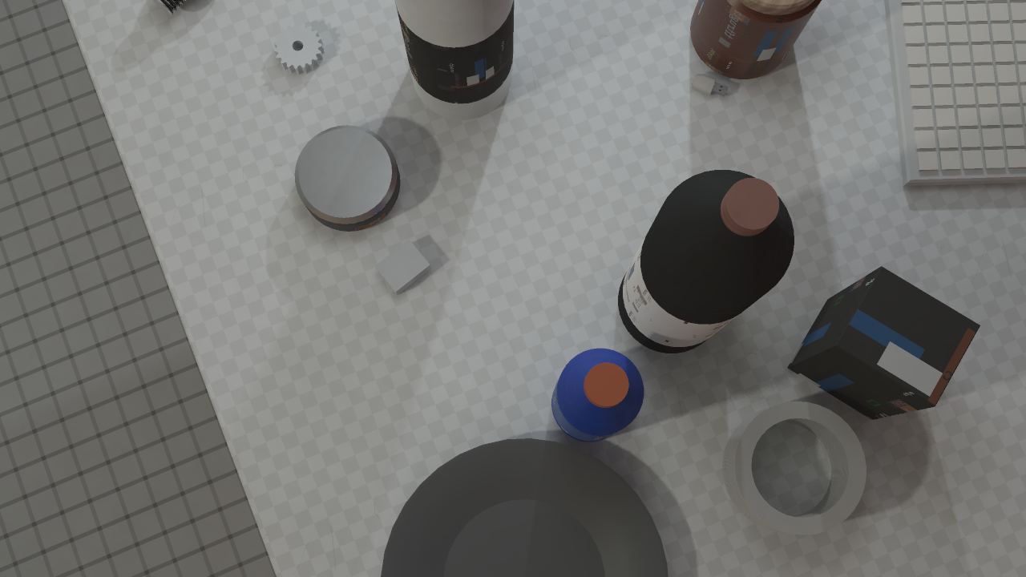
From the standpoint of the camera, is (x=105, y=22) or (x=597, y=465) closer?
(x=597, y=465)

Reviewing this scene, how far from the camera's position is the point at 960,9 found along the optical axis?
0.949 m

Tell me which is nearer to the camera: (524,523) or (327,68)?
(524,523)

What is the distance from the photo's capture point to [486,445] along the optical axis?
872 mm

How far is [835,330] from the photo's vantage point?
804 millimetres

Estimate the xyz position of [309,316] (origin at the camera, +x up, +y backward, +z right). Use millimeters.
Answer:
(-24, -911, -171)

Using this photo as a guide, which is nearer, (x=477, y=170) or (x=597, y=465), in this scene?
(x=597, y=465)

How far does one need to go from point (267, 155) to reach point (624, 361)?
36.8cm

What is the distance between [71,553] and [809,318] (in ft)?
4.366

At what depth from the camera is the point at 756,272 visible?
658mm

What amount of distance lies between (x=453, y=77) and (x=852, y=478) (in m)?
0.439

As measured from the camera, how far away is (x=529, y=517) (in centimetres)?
87.8

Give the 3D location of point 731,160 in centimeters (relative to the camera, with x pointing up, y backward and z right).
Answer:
(11.0, -94.0, 18.8)

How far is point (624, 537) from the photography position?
867 mm

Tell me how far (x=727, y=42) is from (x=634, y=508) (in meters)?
0.384

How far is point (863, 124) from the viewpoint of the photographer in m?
0.947

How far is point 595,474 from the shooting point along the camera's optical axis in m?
0.871
